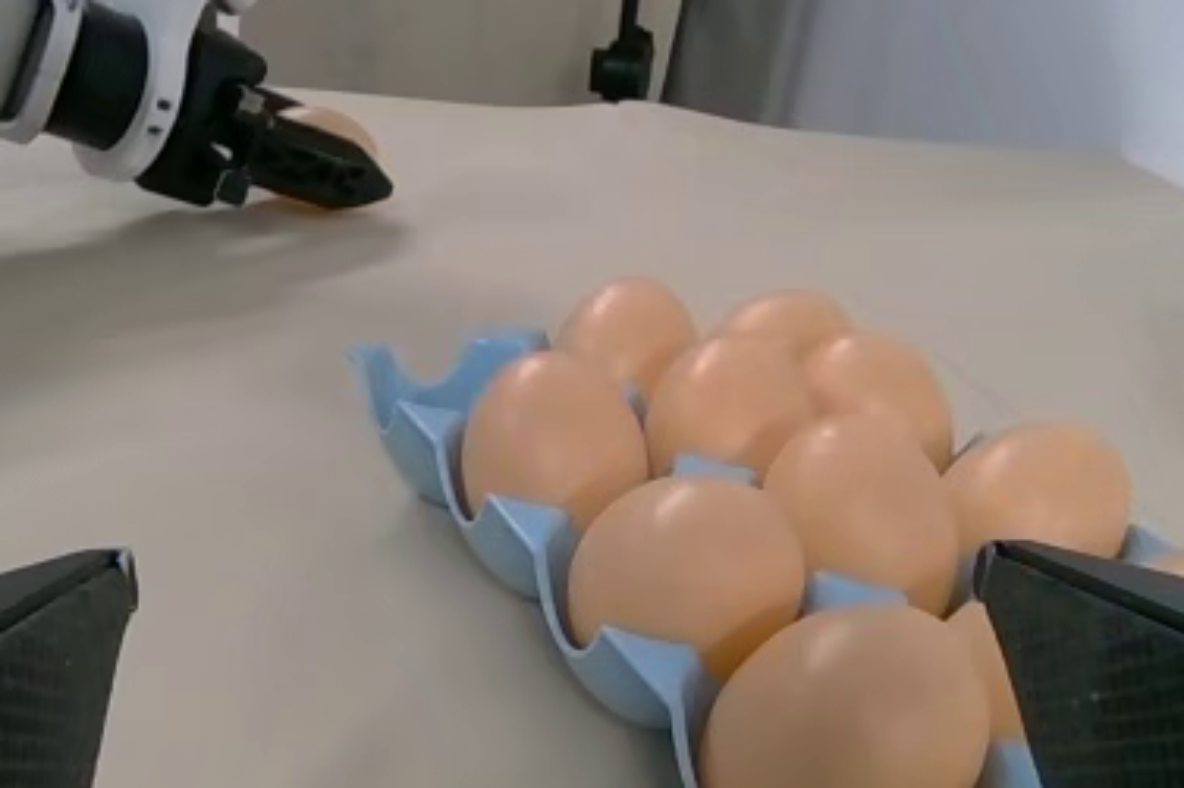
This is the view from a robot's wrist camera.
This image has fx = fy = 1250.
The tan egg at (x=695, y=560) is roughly 4 cm across.
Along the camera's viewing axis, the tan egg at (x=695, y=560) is 23 cm out.
